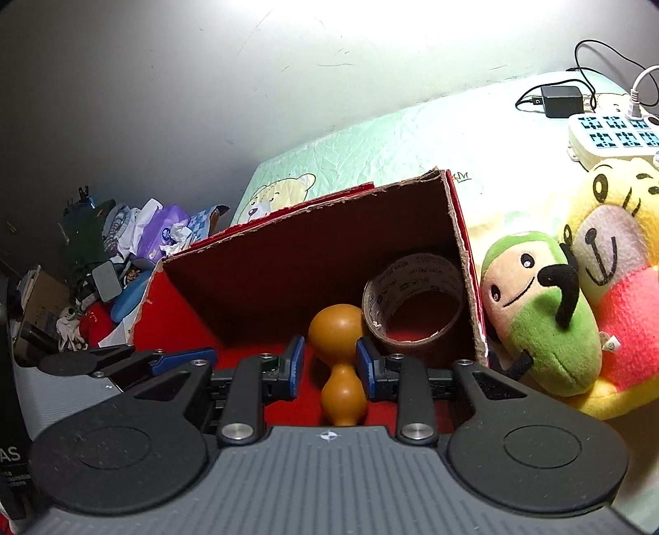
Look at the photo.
(1) Of point x=466, y=513 and point x=287, y=419, which is a longer way from the camera? Answer in JSON.
Solution: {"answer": "point x=287, y=419"}
(2) Which one is closer up, point x=109, y=354 or point x=317, y=158? Answer in JSON.
Solution: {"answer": "point x=109, y=354"}
(3) distance point x=82, y=225 and point x=109, y=354
I need it in centimeters. No need to be exact. Answer in JSON.
Solution: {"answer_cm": 69}
(4) Does point x=579, y=205 sit beyond the 10 centimetres mark from the camera? Answer in JSON.
Solution: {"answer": true}
(5) distance from camera to point x=361, y=241, in centimeters? No need to be exact. Answer in JSON.
Solution: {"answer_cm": 24}
